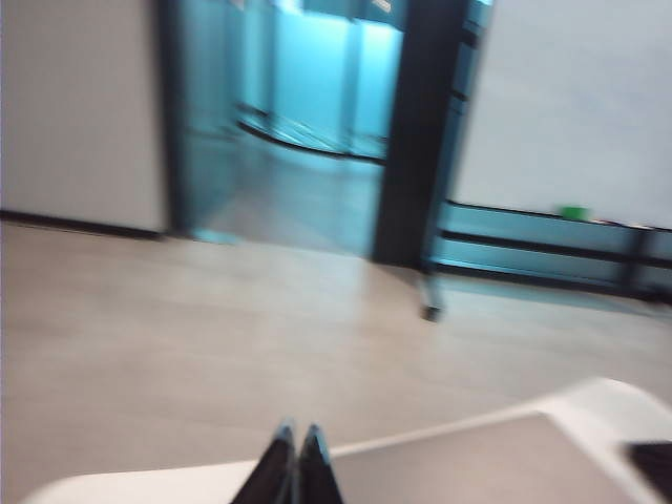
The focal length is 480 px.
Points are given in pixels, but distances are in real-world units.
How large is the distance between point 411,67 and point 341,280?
3.318ft

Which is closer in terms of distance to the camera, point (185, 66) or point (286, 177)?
point (185, 66)

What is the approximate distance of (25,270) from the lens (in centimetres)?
201.7

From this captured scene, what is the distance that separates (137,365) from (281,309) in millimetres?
605

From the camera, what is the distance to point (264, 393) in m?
1.519

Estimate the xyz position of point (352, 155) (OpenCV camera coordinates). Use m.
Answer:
(0.062, -0.842, 4.111)

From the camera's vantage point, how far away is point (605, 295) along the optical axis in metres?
2.470

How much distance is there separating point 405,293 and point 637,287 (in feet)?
3.981

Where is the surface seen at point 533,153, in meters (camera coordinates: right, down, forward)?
(0.779, -0.411, 1.975)

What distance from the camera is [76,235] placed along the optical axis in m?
2.365

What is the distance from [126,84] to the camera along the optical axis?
211.9 centimetres

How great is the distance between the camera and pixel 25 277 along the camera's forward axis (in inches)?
77.37

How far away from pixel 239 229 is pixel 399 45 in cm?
128.5

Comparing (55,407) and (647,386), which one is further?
(647,386)

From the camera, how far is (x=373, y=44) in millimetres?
3698

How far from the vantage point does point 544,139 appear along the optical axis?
1.947 meters

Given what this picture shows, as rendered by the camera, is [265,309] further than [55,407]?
Yes

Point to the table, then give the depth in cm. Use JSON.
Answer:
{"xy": [137, 486], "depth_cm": 42.0}
